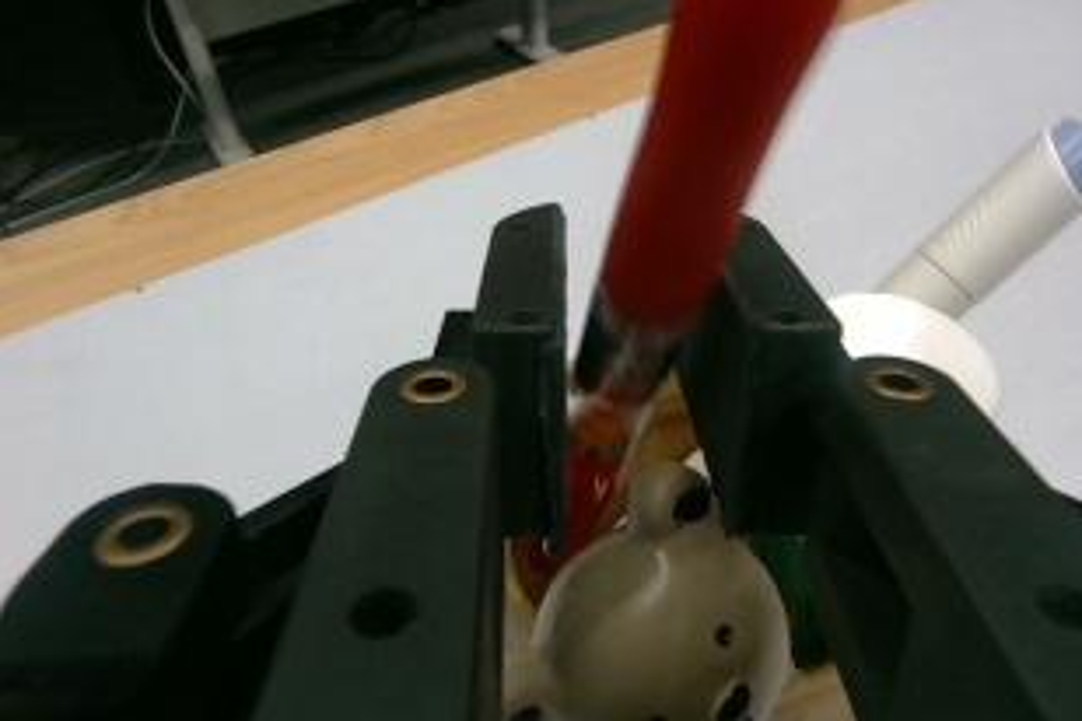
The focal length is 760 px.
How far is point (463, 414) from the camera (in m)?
0.071
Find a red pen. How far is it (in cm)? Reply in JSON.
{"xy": [705, 110], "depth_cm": 6.0}
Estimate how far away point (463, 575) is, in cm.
5.4
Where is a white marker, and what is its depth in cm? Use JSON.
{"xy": [1003, 208], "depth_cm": 11.1}
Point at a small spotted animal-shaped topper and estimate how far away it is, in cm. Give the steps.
Position in the image: (653, 603)
Edge pixels: (548, 591), (779, 591)
Size in the image = 779 - 548 = 231 px
Actual size: about 2.3 cm
Depth = focal length * actual size / size in the image = 760 * 2.3 / 231 = 7.6 cm
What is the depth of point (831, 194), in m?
0.302
